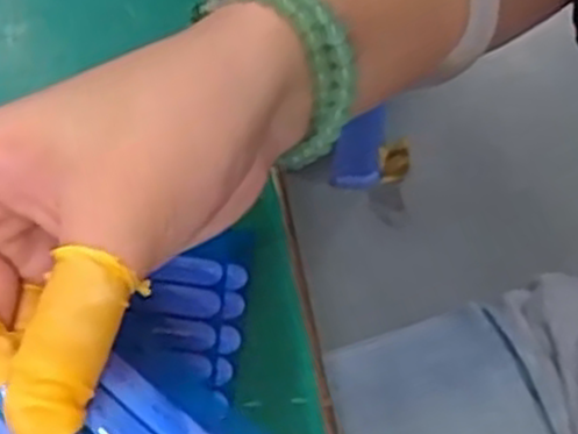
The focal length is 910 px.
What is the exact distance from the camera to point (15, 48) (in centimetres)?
35.6

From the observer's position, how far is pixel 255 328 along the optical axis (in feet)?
0.97

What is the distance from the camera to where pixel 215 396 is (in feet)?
0.91

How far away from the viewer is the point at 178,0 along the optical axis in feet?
1.26

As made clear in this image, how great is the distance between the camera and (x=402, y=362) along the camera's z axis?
0.49 meters

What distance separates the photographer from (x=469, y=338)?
49.7cm

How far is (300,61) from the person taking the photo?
260 millimetres

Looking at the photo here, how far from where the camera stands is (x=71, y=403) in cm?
20.7

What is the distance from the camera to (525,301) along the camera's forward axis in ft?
1.69
